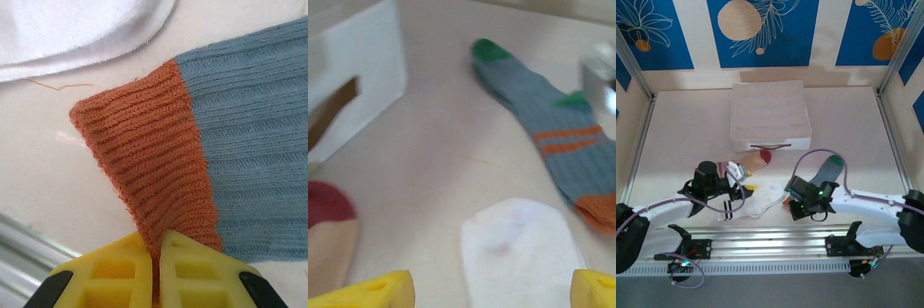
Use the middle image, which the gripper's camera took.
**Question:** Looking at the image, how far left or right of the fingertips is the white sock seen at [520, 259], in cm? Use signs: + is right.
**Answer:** 2.2

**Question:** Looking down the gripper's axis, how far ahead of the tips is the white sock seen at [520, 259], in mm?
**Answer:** 96

